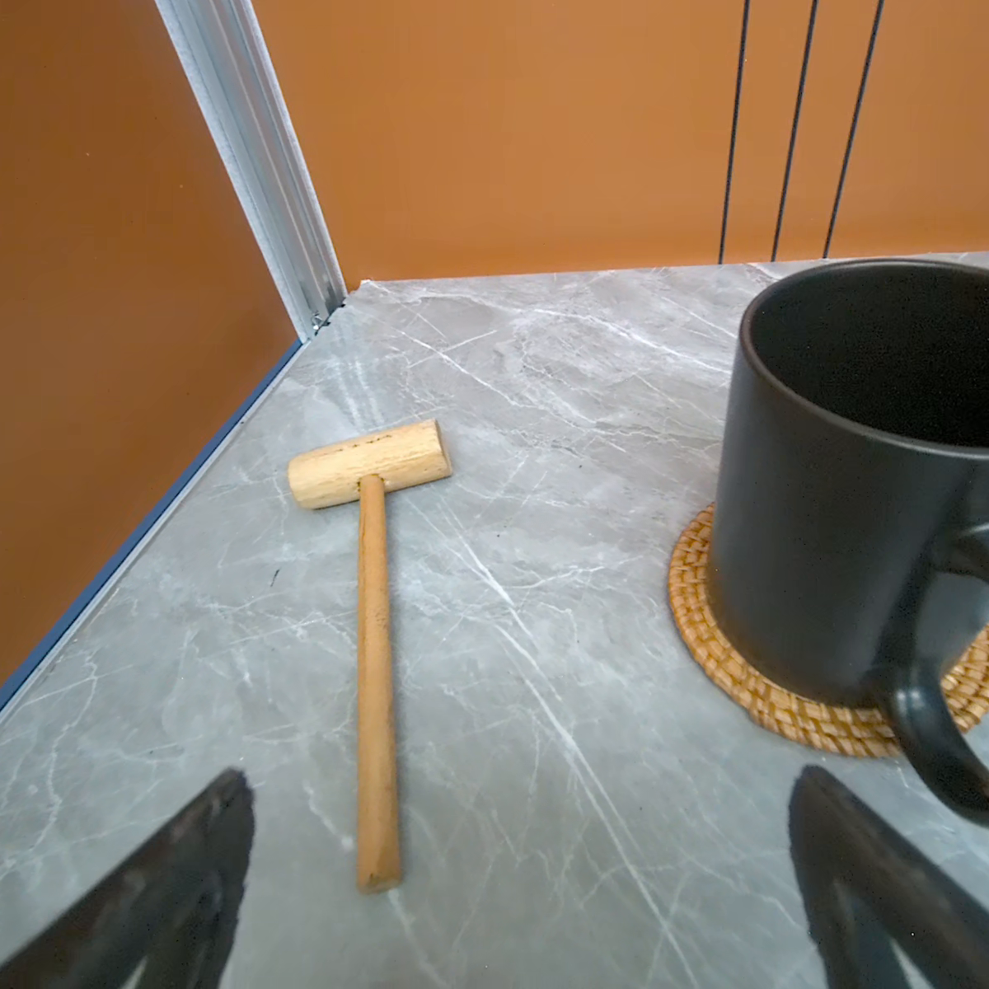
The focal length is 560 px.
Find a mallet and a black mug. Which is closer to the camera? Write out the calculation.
Mallet: at (386, 461), depth ≈ 26.0 cm
Black mug: at (940, 396), depth ≈ 16.7 cm
Comparison: 16.7 < 26.0
Closer: black mug
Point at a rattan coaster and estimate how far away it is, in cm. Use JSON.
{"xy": [836, 729], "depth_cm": 16.7}
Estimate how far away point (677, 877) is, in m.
0.15
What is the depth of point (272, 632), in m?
0.23
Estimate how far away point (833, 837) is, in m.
0.08
